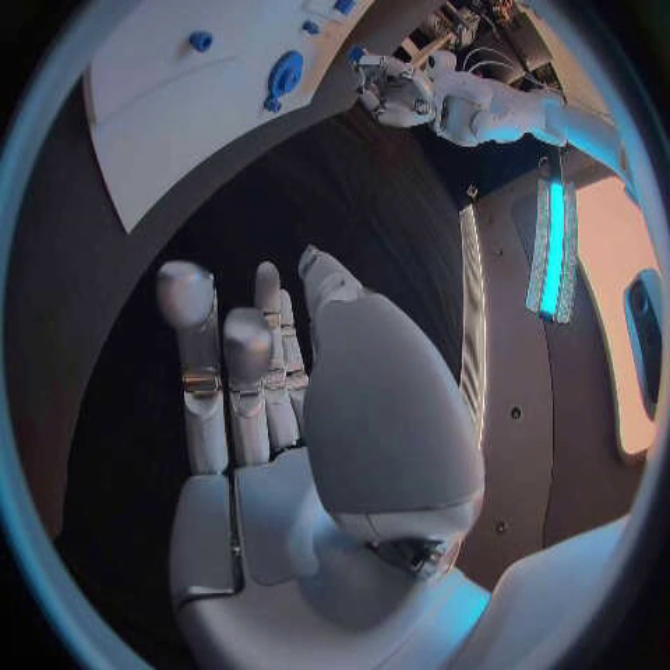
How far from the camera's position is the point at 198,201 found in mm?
219

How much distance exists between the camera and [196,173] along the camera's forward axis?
0.171 meters

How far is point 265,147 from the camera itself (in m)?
0.291

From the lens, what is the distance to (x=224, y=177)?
0.794 ft

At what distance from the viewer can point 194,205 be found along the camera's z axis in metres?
0.215

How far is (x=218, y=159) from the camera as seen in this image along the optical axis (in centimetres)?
19.4

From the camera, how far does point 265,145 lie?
11.28 inches

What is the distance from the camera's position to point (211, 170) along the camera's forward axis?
19.8cm
